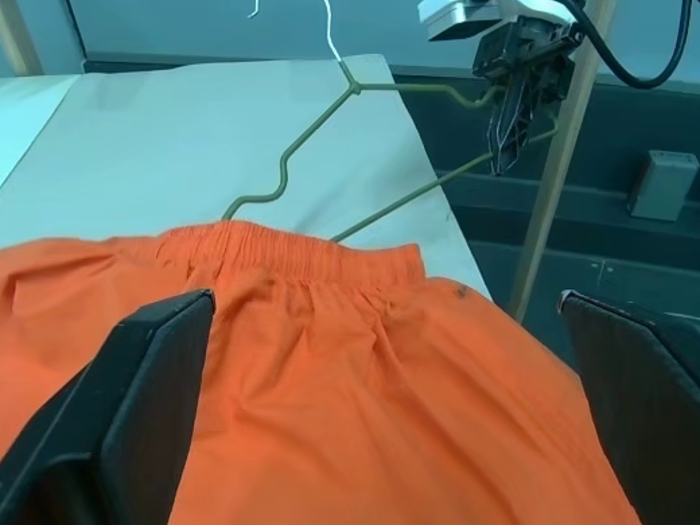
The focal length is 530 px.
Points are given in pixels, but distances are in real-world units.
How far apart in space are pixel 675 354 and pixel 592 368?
2.3 cm

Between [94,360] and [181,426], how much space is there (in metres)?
0.02

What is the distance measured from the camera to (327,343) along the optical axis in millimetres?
291

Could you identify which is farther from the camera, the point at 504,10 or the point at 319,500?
the point at 504,10

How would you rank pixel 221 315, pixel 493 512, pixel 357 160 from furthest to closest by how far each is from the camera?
pixel 357 160
pixel 221 315
pixel 493 512

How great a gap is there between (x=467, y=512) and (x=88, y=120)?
1.819ft

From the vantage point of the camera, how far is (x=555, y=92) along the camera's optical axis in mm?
381

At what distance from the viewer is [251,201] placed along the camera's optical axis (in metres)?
0.45

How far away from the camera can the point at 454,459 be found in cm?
23.9

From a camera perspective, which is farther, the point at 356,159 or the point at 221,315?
the point at 356,159

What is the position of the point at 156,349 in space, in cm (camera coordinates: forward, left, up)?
(7.4, 2.7, -1.2)

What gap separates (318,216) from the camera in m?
0.43

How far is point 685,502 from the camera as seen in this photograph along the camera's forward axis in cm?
7.0

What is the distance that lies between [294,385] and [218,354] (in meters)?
0.05

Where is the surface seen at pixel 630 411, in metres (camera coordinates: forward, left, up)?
(0.083, -0.044, -0.023)

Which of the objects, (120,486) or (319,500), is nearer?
(120,486)

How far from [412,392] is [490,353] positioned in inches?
1.80

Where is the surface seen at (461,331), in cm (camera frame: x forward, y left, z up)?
(28.7, -5.9, -3.7)

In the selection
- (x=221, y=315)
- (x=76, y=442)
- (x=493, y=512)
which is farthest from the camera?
(x=221, y=315)

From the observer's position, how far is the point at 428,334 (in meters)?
0.29

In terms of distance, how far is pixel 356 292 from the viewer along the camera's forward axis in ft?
1.07

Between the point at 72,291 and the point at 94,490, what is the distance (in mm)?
274

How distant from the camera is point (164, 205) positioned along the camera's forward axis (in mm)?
444
